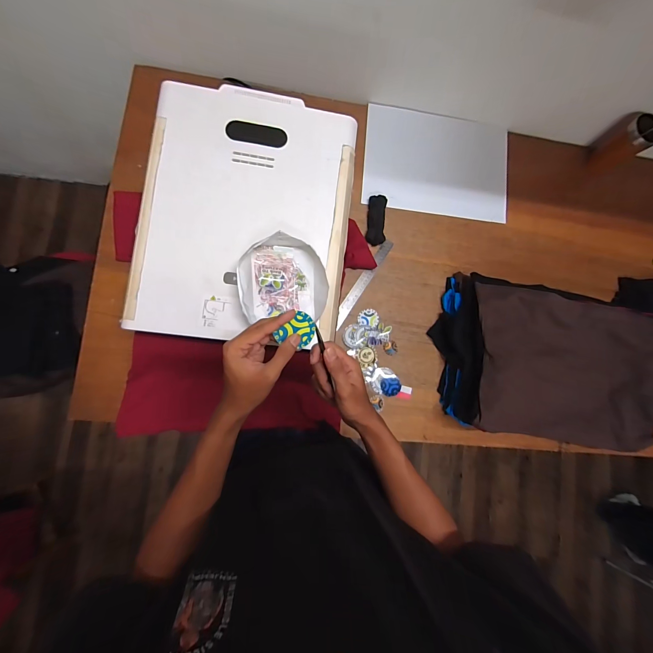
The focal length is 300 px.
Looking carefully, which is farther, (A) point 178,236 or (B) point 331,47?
(B) point 331,47

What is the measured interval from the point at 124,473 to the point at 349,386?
1.498 m

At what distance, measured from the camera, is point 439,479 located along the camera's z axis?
1.563 meters

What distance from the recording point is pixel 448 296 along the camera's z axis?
0.797 meters

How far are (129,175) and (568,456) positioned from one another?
2.325m

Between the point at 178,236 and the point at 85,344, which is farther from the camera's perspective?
the point at 85,344

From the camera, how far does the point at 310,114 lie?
0.633 meters

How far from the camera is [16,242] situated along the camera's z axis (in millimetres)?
1445

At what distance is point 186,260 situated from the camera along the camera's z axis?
594 millimetres

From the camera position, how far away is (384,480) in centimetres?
44.5

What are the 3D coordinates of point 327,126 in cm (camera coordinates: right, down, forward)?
(0.2, -41.5, 63.1)

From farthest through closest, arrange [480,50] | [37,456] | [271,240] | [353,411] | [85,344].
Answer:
[37,456], [480,50], [85,344], [271,240], [353,411]

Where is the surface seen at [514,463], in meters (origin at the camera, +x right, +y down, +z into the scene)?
(1.011, 0.738, 1.635)

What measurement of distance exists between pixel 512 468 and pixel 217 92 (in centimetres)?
201.6

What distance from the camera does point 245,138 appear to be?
619mm

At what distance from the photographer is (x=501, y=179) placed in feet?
2.863

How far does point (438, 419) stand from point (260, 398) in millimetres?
575

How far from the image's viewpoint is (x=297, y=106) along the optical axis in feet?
2.091

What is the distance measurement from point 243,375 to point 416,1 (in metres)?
1.033

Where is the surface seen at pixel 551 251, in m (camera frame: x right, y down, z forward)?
(0.628, -0.208, 0.846)

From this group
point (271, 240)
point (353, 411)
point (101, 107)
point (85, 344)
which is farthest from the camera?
point (101, 107)

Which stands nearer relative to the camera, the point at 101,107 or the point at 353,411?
the point at 353,411

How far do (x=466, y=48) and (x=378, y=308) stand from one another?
0.748m
